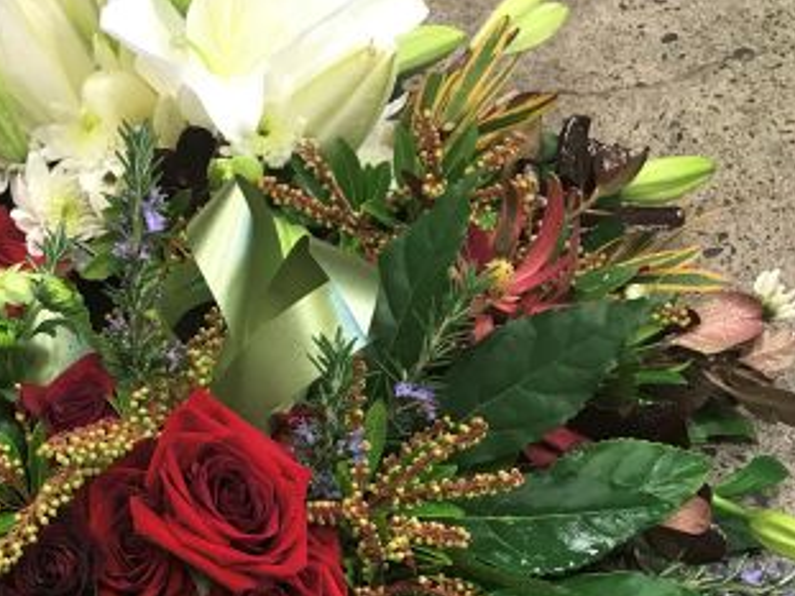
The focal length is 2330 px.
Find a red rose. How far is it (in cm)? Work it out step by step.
Pixel: (223, 497)
Endpoints: (169, 418), (279, 576)
Size in the image = √((279 - 169)² + (576 - 418)²) = 193 px
Actual size ≈ 8.0 cm
Distance = focal length × actual size / size in the image = 2330 × 8.0 / 193 = 96.6 cm
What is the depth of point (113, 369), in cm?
103.3
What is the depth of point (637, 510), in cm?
102.7
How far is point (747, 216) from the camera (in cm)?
125.4
